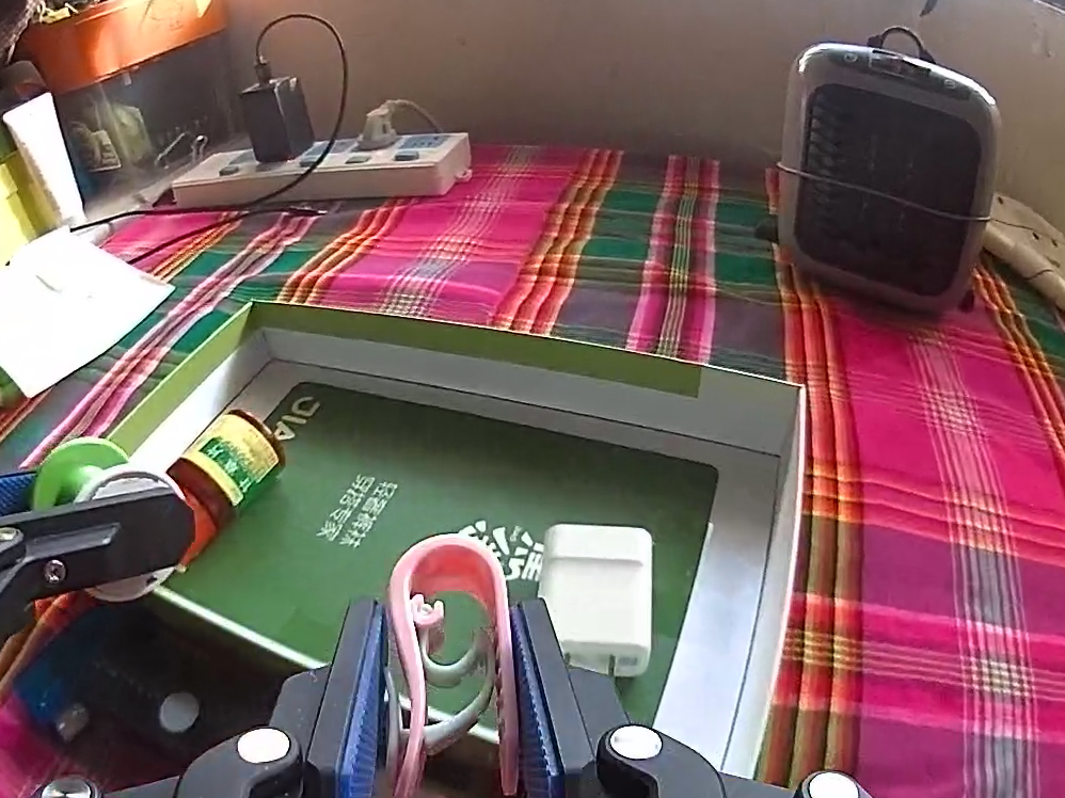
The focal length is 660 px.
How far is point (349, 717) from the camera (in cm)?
8.5
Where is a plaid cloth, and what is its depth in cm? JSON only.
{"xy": [951, 621], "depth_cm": 16.5}
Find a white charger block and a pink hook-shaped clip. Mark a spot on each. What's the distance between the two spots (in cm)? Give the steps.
White charger block: pixel (594, 577), depth ≈ 18.0 cm
Pink hook-shaped clip: pixel (441, 563), depth ≈ 12.2 cm
Offset in the image plane ≈ 4.6 cm
Depth offset = 18.0 - 12.2 = 5.8 cm
Distance = sqrt(offset in the image plane^2 + depth offset^2) = sqrt(4.6^2 + 5.8^2) = 7.4 cm
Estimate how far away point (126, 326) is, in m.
0.369
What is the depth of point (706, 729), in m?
0.160
